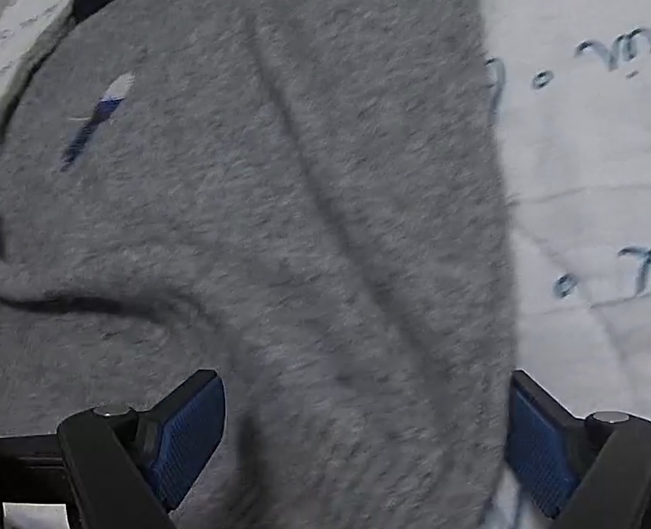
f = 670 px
What's the depth of point [372, 164] in this frame, in centimetres?
Answer: 20 cm
how far away is point [372, 164] from point [83, 8]
(in centimetres)
Answer: 39 cm
How far is point [83, 8] from where the picture was taken, in centimetres?
Answer: 48 cm
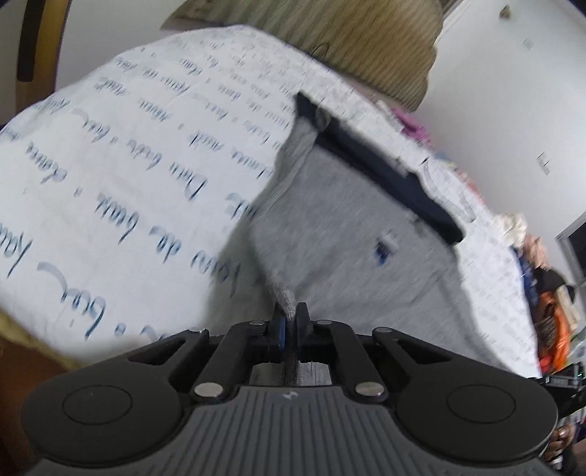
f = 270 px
What's the depth of point [422, 73] in this frame, in centimetres?
Answer: 159 cm
how far away is point [422, 73] from point [135, 408]
(in centimetres)
Answer: 227 cm
How far is point [225, 307] from where the picture was taken, in centimetres?
Answer: 17 cm
